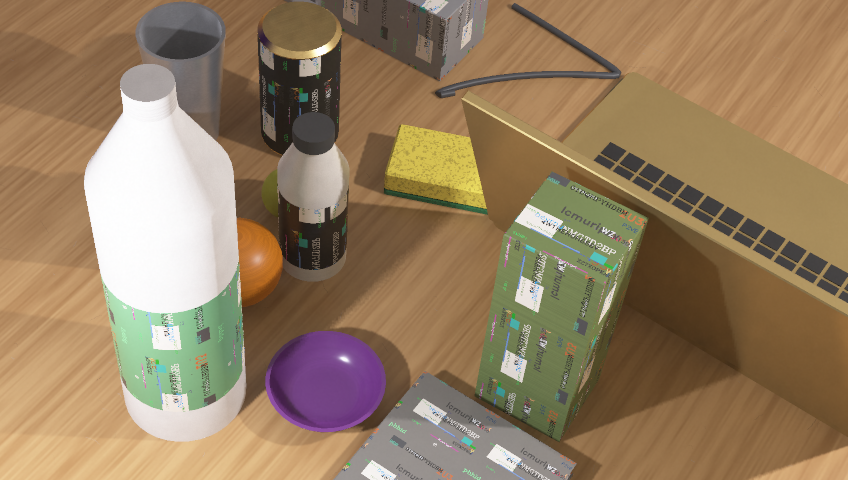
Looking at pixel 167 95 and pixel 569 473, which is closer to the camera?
pixel 167 95

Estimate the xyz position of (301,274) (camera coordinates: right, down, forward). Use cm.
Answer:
(-9.5, 2.7, 105.2)

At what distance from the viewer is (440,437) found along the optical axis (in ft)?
3.145

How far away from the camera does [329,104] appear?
1099mm

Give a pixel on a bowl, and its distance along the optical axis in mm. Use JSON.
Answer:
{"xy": [325, 381], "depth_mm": 996}

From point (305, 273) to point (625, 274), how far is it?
0.899ft

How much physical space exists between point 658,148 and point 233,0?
0.416 meters

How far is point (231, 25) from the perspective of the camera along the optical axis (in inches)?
48.64

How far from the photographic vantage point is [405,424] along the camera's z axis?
3.161 feet

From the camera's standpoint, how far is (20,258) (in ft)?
3.453

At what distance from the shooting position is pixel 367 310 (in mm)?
1044

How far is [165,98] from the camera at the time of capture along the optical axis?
74.2cm

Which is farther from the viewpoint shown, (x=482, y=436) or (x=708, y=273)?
(x=482, y=436)

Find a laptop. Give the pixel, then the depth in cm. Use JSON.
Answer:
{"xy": [689, 254], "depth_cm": 89.4}

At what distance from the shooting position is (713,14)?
129.1 centimetres

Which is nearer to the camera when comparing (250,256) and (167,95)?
(167,95)

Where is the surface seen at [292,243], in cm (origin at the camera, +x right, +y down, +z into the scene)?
(-10.0, 0.3, 102.8)

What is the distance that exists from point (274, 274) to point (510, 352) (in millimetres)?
194

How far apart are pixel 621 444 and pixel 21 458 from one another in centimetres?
42.6
